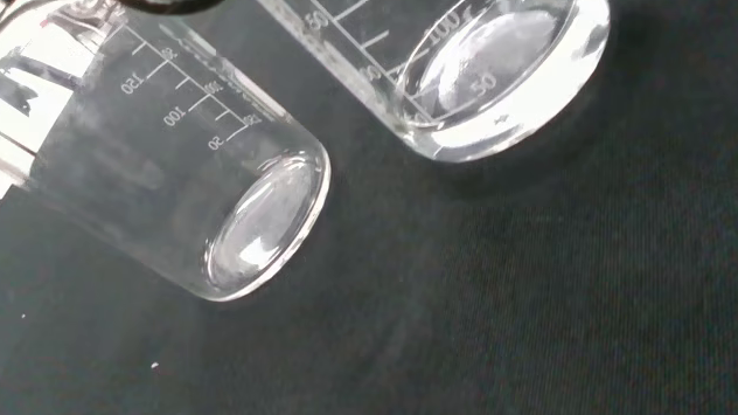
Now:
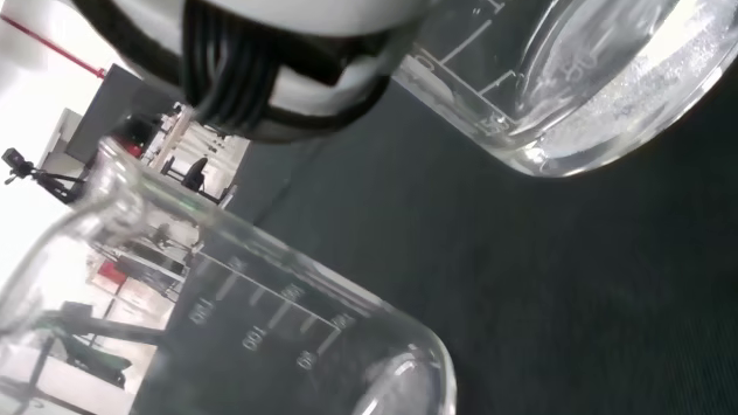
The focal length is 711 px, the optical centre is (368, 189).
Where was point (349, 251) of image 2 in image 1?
[274, 54]
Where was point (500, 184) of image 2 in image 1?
hidden
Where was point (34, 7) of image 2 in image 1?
out of view
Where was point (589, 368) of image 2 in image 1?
[418, 196]
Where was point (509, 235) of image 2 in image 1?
hidden
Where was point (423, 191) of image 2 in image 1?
hidden
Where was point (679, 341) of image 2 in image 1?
[476, 191]
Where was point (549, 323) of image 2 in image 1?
[404, 158]
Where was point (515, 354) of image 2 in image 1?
[375, 175]
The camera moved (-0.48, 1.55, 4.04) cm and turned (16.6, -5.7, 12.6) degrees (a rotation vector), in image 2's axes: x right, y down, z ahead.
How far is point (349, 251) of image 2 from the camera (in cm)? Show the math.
Same point in image 1: (274, 54)
Lens distortion: small
Without the rotation = (274, 54) rotated by (-16.6, 5.7, -12.6) degrees = (342, 276)
Shift in y = 276 - 251 = 25 px
Pixels from centre = 276 - 189 = 87 px
Depth = (focal length * move down - pixels from centre * move ahead) / shift = (711 * 1.55 - 87 * 4.04) / 25 = (1102.05 - 351.48) / 25 = 750.57 / 25 = 30.0 cm
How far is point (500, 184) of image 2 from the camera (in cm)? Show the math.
Same point in image 1: hidden, so can't triangulate
Depth: about 20.8 cm
